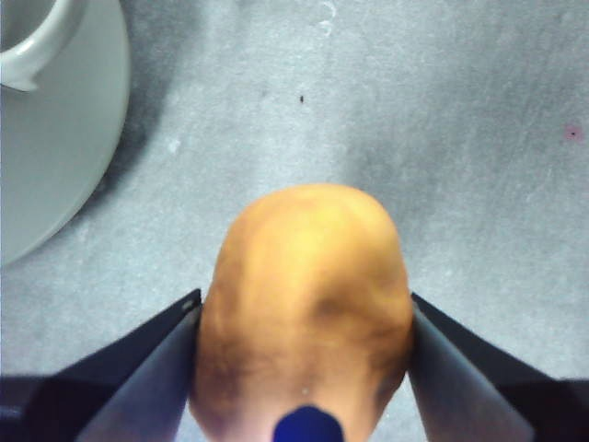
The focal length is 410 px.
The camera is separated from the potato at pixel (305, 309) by 88 mm.
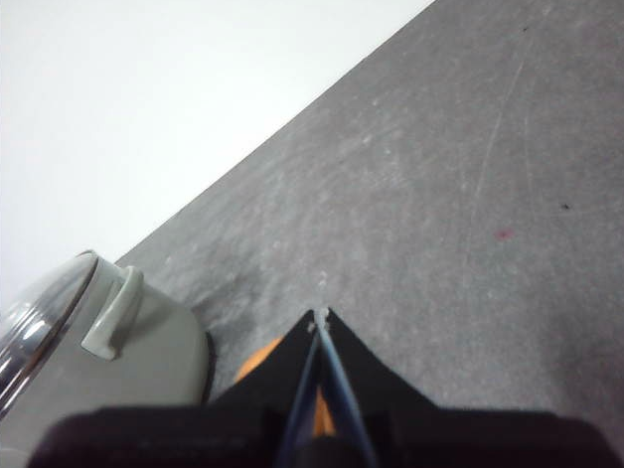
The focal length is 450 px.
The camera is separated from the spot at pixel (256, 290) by 457 mm.
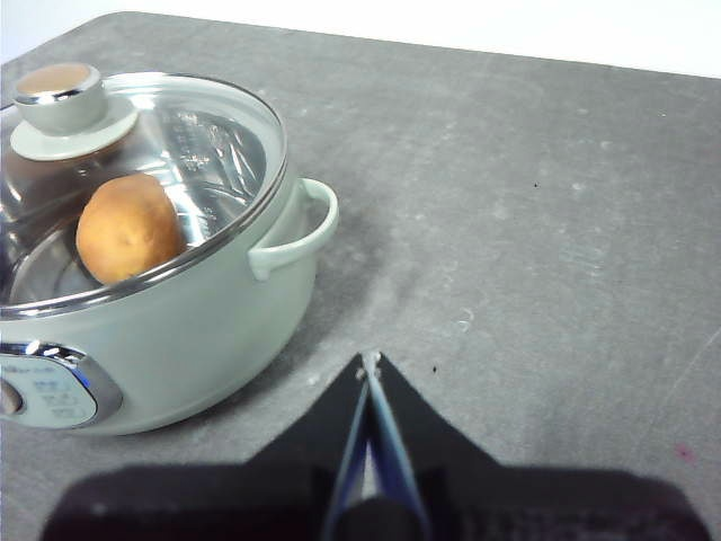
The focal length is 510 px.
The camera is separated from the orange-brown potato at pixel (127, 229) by 330 mm.
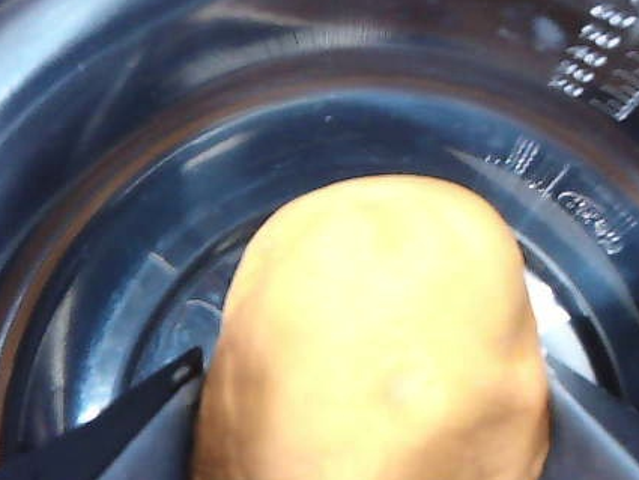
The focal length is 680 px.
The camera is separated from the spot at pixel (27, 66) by 124 mm.
